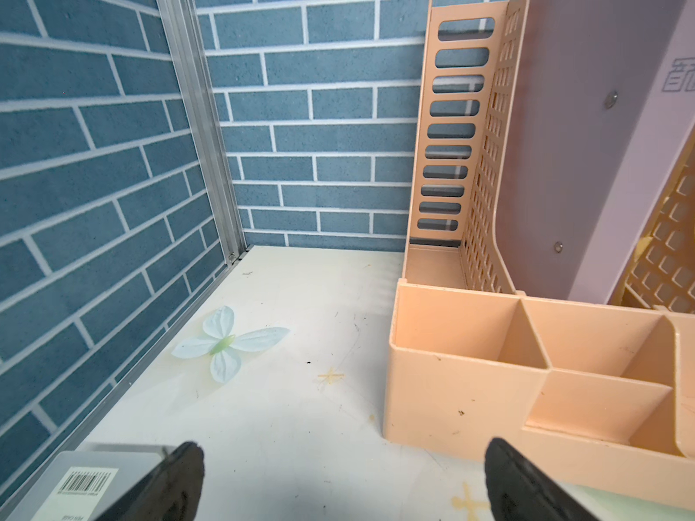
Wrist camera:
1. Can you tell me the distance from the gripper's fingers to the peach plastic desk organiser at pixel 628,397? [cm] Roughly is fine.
19 centimetres
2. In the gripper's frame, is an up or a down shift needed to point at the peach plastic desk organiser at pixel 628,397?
down
